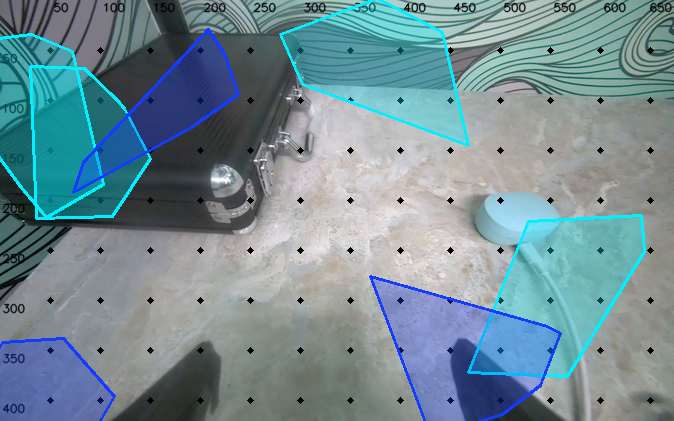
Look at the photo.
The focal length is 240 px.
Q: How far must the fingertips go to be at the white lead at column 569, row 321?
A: 17.5 cm
